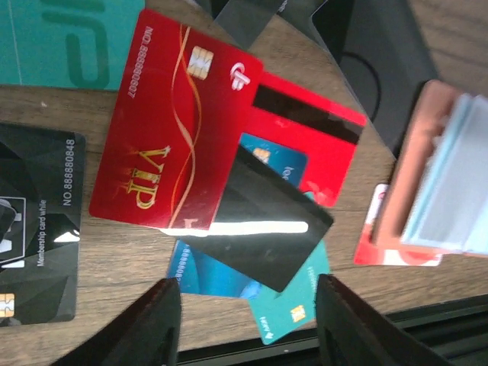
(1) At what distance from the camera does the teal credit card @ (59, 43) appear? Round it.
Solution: 11 cm.
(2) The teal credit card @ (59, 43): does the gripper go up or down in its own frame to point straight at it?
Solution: Up.
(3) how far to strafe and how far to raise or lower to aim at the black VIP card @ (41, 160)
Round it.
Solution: Left: 8 cm and up: 3 cm.
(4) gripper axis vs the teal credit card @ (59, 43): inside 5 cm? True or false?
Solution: False.
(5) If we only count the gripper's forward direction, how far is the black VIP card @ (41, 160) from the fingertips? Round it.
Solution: 4 cm.
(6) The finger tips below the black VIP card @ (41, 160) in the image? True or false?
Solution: True.
